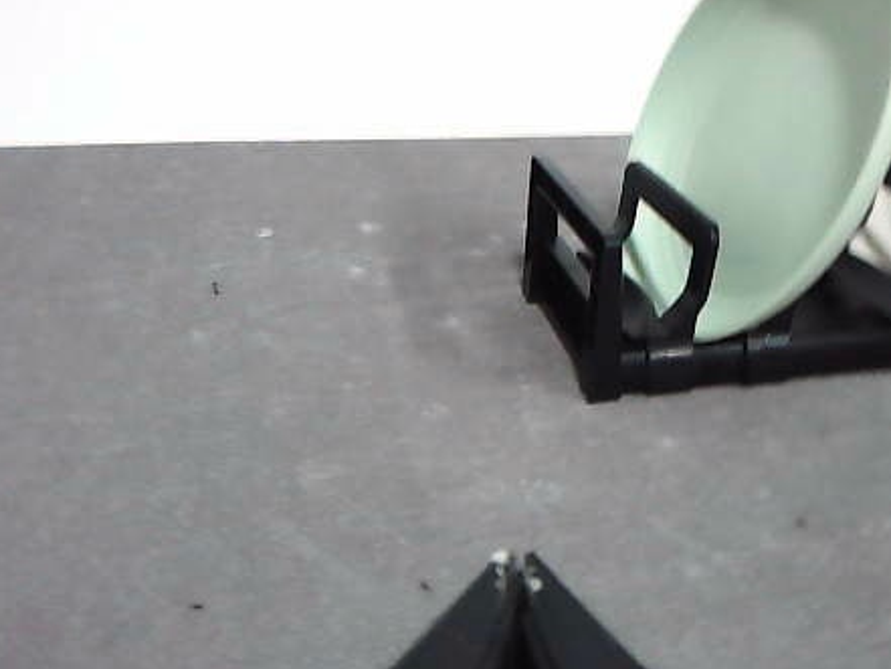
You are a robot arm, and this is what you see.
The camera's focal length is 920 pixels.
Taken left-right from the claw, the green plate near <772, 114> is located 0.127 m right.
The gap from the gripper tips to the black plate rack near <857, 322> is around 0.398 m.
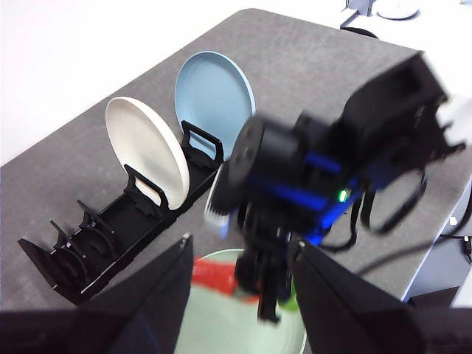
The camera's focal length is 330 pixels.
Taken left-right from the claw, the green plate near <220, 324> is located 0.030 m left.
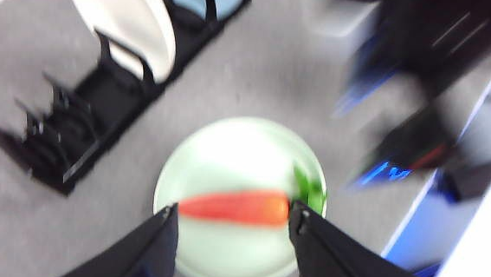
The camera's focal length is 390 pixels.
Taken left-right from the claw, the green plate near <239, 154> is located 0.006 m right.
